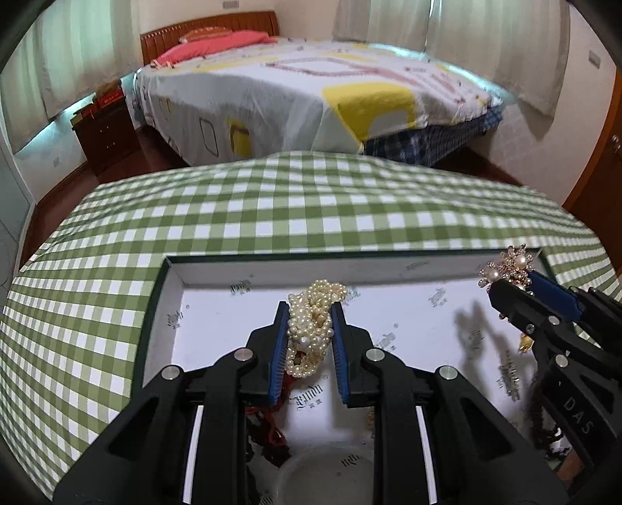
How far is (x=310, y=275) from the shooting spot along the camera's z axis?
160 millimetres

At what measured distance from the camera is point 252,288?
16.8 cm

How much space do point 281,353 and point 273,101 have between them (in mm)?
358

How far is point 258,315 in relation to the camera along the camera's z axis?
15.6 cm

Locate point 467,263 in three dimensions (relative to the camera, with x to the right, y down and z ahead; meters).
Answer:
(0.126, 0.010, 0.161)

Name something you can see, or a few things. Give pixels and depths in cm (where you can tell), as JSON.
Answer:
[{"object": "pearl necklace", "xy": [311, 326]}, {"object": "tray", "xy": [167, 295], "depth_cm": 14.1}]

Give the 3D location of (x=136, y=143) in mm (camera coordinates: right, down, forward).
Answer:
(-1339, -827, 1337)

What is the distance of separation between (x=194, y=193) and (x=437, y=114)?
0.563 m

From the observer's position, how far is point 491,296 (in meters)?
0.109

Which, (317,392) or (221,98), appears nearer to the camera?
(317,392)

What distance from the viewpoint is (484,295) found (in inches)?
6.41

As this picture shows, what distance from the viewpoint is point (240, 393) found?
2.45 inches

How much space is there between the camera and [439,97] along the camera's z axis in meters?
0.447

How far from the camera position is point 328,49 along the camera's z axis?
2.553 feet

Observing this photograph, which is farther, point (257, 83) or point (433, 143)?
point (433, 143)

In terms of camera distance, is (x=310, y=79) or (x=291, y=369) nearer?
(x=291, y=369)

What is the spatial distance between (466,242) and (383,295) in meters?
0.109

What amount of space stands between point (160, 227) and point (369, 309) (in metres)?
0.203
